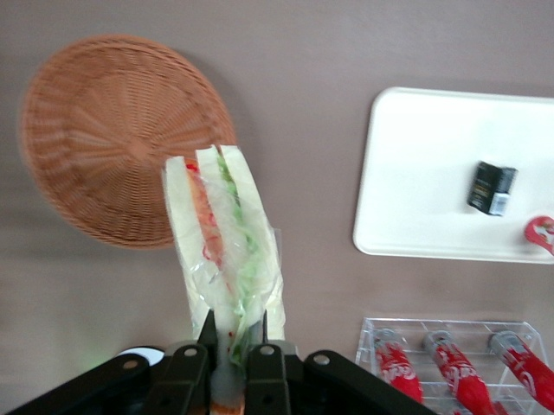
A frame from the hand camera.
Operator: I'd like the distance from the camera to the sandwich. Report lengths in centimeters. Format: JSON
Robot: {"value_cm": 14.9}
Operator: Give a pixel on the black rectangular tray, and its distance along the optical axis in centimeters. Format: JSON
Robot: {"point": null, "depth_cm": null}
